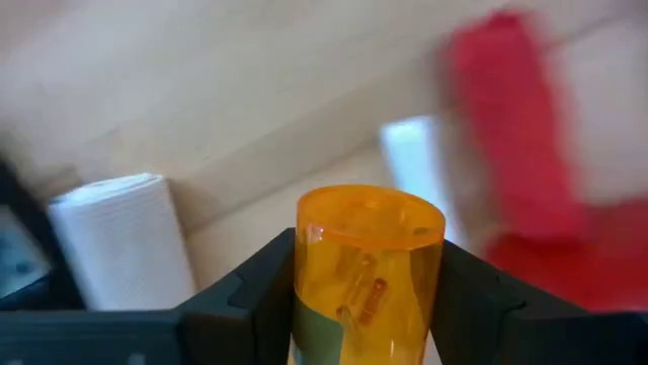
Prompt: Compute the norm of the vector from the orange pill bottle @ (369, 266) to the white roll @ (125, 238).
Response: About 16.5cm.

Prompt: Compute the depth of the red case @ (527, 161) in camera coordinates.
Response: About 20.1cm.

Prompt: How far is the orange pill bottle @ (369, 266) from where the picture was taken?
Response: About 7.3cm.

